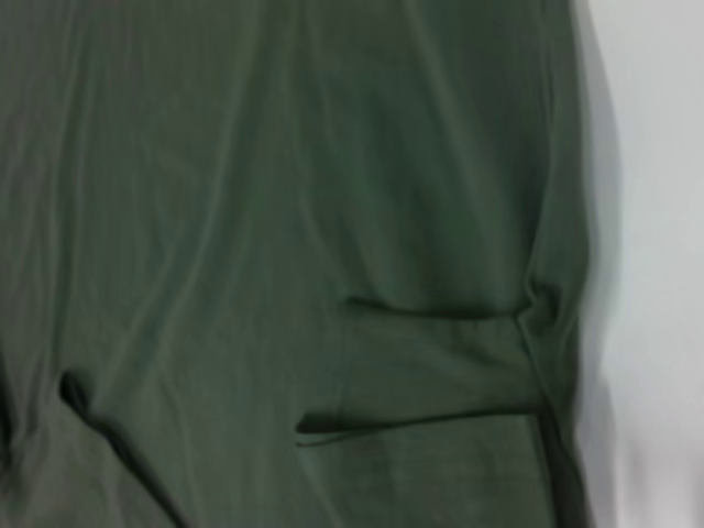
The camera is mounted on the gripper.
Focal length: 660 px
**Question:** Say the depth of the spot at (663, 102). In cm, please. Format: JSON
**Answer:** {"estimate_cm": 21.0}

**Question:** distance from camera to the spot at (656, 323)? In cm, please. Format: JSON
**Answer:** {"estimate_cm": 20.6}

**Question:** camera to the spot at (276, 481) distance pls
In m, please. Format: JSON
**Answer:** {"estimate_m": 0.302}

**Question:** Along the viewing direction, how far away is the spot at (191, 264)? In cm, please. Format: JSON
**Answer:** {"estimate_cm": 35.7}

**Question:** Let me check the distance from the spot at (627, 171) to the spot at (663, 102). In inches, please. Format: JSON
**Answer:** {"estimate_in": 0.9}

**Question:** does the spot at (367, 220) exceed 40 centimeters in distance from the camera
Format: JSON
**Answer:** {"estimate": false}

